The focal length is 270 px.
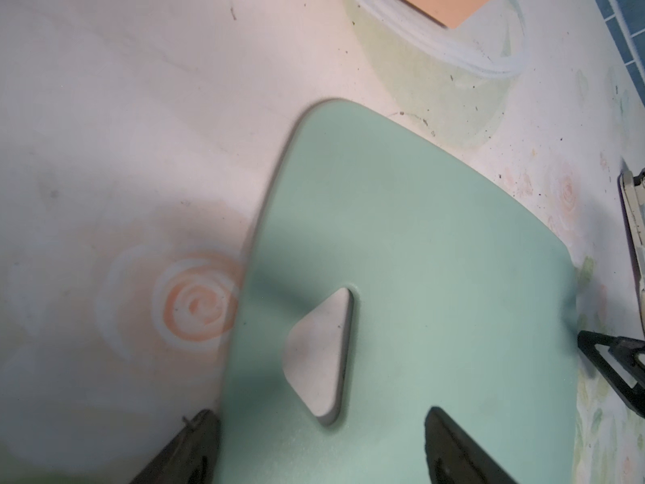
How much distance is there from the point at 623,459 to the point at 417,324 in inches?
18.26

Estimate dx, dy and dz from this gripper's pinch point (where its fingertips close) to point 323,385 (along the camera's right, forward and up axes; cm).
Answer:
(0.0, 2.2, -0.4)

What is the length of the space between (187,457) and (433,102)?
0.201 m

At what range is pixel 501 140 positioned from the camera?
0.219 metres

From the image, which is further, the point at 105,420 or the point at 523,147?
the point at 523,147

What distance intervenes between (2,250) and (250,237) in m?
0.065

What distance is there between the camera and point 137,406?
0.082m

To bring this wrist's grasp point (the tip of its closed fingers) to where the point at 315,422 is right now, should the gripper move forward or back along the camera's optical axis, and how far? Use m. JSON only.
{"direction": "forward", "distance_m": 0.019}

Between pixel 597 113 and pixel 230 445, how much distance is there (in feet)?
1.738

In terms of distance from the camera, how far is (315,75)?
0.415 ft

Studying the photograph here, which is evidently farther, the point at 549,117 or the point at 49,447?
the point at 549,117

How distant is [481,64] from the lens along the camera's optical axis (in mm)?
209

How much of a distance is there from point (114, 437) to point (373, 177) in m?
0.137

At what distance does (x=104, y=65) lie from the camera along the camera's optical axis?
85 millimetres

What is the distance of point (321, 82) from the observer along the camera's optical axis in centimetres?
12.8

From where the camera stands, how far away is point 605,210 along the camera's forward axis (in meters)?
0.362

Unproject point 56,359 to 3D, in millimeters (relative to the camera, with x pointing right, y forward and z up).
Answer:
(-74, 74, -30)

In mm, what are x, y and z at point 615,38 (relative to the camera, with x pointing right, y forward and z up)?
(494, 472, 322)

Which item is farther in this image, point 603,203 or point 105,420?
point 603,203

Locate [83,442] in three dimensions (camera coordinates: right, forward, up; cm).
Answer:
(-6.8, 7.5, -5.3)

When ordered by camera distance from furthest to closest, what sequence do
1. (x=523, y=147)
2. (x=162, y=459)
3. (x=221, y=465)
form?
(x=523, y=147), (x=221, y=465), (x=162, y=459)

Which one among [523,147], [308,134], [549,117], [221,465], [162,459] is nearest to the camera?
[162,459]

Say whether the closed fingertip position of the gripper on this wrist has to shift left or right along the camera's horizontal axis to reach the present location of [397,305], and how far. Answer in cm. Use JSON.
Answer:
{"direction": "right", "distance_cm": 3.9}

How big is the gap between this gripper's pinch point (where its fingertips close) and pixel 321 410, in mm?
25

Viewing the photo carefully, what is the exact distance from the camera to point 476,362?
0.573 feet

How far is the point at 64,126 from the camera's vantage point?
0.260 ft

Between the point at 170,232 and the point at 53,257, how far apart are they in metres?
0.030
